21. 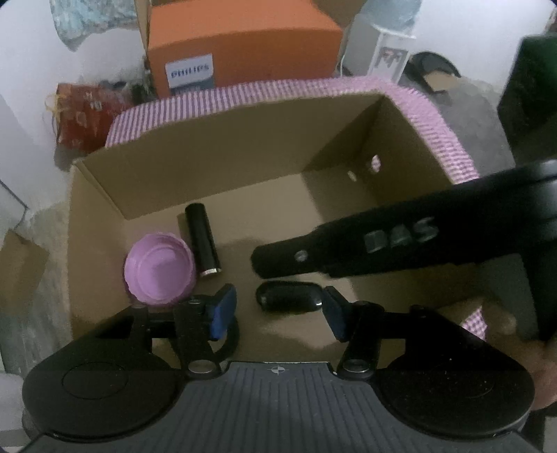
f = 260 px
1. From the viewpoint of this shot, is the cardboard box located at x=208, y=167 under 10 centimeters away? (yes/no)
No.
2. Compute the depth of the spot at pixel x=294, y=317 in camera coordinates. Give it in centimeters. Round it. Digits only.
23
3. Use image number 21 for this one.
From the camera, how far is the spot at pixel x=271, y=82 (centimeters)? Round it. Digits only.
38
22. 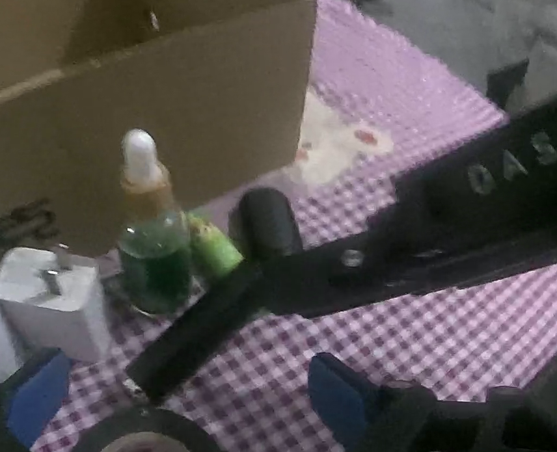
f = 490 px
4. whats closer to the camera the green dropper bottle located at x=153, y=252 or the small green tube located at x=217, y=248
green dropper bottle
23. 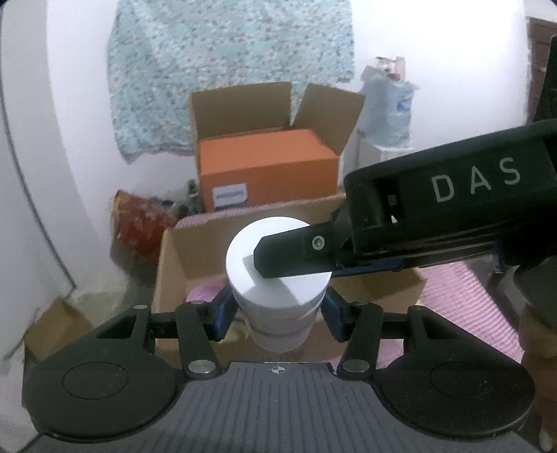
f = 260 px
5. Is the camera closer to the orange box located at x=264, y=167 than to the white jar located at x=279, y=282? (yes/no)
No.
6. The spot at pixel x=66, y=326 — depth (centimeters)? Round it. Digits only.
78
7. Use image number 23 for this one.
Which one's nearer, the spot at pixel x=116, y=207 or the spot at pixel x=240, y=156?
spot at pixel x=240, y=156
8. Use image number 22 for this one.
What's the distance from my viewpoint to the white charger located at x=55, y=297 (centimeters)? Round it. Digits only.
17
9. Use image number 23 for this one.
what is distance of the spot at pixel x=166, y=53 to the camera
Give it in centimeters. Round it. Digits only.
97
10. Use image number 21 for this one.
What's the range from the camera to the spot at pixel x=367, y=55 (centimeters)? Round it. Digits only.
102
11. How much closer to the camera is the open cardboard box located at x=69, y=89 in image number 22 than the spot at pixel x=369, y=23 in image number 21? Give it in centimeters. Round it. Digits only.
73
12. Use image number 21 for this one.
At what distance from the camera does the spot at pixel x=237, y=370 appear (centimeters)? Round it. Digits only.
6
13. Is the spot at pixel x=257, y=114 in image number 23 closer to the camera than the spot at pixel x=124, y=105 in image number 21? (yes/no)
No.
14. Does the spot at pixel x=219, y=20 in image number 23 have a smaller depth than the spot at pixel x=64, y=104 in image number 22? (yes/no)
No.
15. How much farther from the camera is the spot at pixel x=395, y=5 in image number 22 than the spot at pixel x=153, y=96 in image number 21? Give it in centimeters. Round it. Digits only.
78
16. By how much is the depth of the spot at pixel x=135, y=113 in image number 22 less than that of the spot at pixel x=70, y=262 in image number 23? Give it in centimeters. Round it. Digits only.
68
